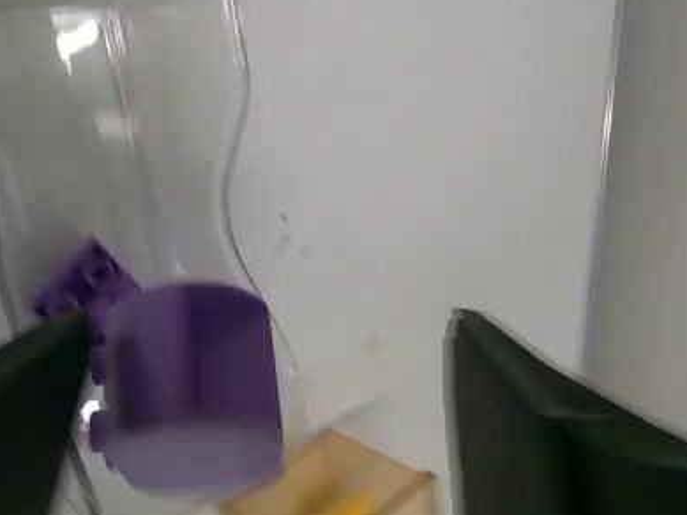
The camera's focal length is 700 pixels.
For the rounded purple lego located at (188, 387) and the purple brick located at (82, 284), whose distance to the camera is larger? the purple brick
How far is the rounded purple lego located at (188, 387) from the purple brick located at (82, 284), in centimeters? 9.0 cm
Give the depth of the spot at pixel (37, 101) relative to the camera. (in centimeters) 21.5 cm
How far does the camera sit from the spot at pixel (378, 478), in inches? 14.4 in
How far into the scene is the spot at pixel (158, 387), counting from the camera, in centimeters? 14.8 cm
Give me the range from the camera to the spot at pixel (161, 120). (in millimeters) 249 mm
